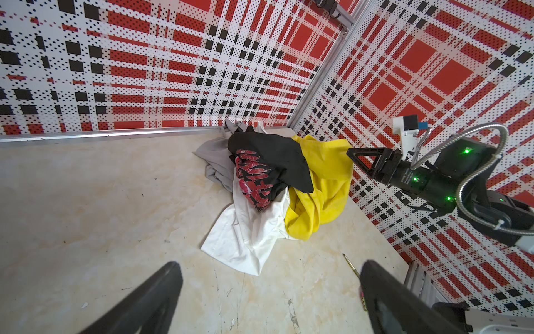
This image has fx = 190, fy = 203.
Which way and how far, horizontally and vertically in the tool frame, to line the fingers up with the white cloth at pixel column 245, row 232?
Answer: Move the gripper 2.2 in left and 9.7 in down.
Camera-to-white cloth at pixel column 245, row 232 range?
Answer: Looks like 17.6 in.
